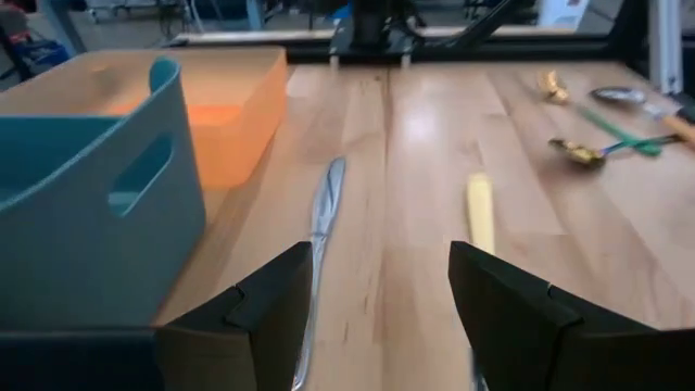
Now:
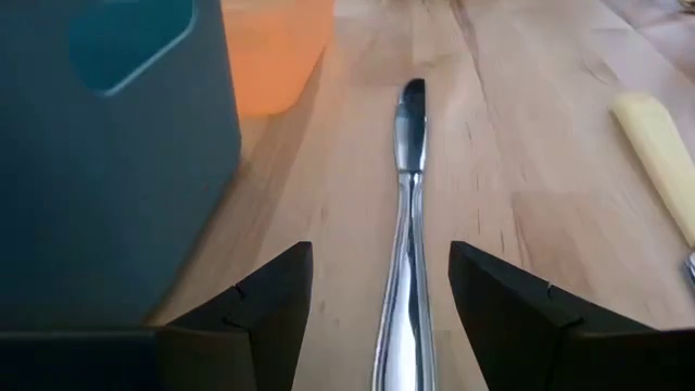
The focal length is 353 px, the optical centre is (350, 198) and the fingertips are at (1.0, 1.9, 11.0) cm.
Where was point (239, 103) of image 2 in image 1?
[207, 179]
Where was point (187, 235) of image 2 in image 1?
[165, 282]
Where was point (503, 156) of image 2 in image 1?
[386, 221]
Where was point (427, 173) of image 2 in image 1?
[331, 234]
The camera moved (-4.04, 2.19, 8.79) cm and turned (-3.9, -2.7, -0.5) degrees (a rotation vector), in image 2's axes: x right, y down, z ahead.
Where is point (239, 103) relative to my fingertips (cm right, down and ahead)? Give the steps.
In image 1: (207, 179)
Lens distortion: small
Corrected for the turn = (207, 179) rotated by (3.9, 2.7, 0.5) degrees = (225, 154)
Parallax in y = 154 - 103 = 51 px
Pixels from centre = 154 - 198 = -44 px
Depth = (focal length · move down - pixels from centre · move ahead) / parallax = (353 · 2.19 - (-44) · 8.79) / 51 = (773.07 - (-386.76)) / 51 = 1159.83 / 51 = 22.7 cm
Right of the camera = (x - centre x) · depth / focal length = (239 - 350) · 22.7 / 353 = -7.1 cm
Down from the camera = (y - centre y) · depth / focal length = (103 - 198) · 22.7 / 353 = -6.1 cm
From the fingertips = (right, down, depth) - fingertips = (-7.1, -6.1, 22.7) - (1.0, 1.9, 11.0) = (-8.1, -8.0, 11.7) cm
Is that point where the fingertips would close? no
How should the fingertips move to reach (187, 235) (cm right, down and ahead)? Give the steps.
In image 1: (165, 282)
Lens distortion: small
Corrected for the turn = (165, 282) rotated by (3.9, 2.7, 0.5) degrees = (187, 254)
Parallax in y = 254 - 235 = 19 px
Pixels from centre = 254 - 198 = 56 px
Depth = (focal length · move down - pixels from centre · move ahead) / parallax = (353 · 2.19 - 56 · 8.79) / 19 = (773.07 - 492.24) / 19 = 280.83 / 19 = 14.8 cm
Right of the camera = (x - centre x) · depth / focal length = (187 - 350) · 14.8 / 353 = -6.8 cm
Down from the camera = (y - centre y) · depth / focal length = (235 - 198) · 14.8 / 353 = 1.6 cm
From the fingertips = (right, down, depth) - fingertips = (-6.8, 1.6, 14.8) - (1.0, 1.9, 11.0) = (-7.8, -0.3, 3.8) cm
Is that point where the fingertips would close? no
